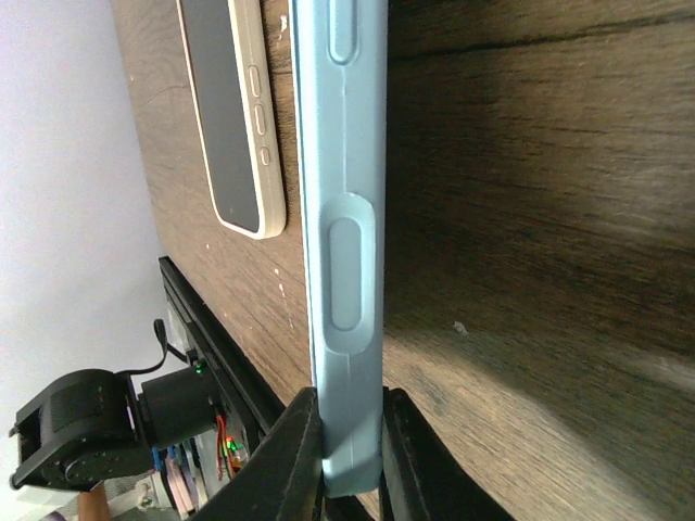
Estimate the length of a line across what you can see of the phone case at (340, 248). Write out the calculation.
Actual size: about 1.3 cm
Edge pixels: (304, 248), (383, 248)
Size in the image = 383 - 304 = 79 px
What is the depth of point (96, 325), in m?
0.626
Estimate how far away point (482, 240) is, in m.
0.094
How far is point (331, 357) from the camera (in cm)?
7.1
